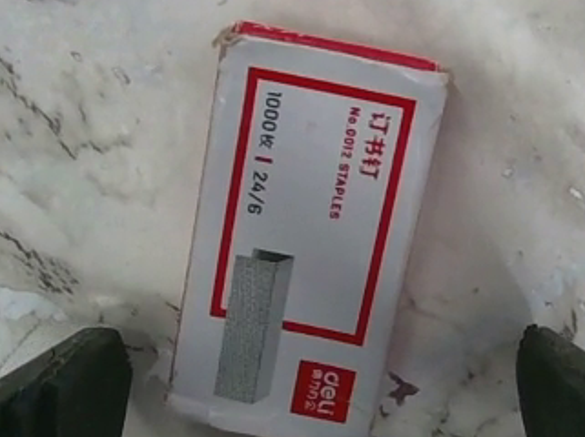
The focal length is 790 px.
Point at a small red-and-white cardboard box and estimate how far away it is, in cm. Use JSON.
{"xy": [328, 106], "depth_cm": 12.6}
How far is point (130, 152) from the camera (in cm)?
14.5
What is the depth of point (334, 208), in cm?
13.1
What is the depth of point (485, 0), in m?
0.136
